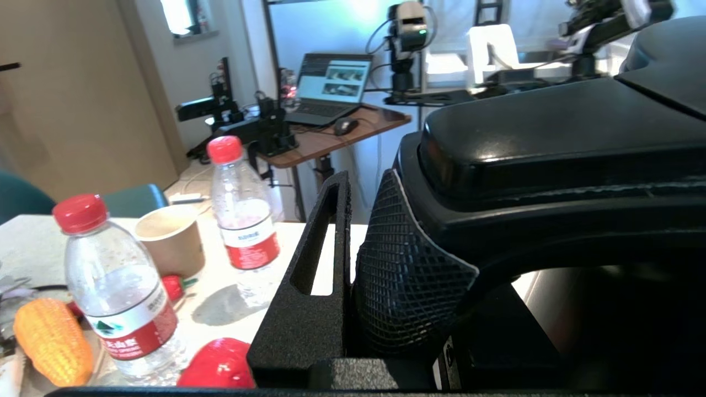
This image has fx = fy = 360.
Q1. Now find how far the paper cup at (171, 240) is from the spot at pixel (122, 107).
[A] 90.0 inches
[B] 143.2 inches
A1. [A] 90.0 inches

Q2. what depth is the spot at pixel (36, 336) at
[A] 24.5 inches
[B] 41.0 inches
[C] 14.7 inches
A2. [C] 14.7 inches

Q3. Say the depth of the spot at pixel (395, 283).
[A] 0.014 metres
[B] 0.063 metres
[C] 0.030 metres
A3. [B] 0.063 metres

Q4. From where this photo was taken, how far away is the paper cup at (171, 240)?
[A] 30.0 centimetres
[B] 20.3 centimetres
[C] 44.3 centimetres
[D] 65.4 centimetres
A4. [C] 44.3 centimetres

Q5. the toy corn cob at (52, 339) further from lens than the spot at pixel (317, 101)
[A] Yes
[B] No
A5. [B] No

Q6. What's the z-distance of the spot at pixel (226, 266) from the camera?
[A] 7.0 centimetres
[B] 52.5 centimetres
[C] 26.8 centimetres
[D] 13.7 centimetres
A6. [B] 52.5 centimetres

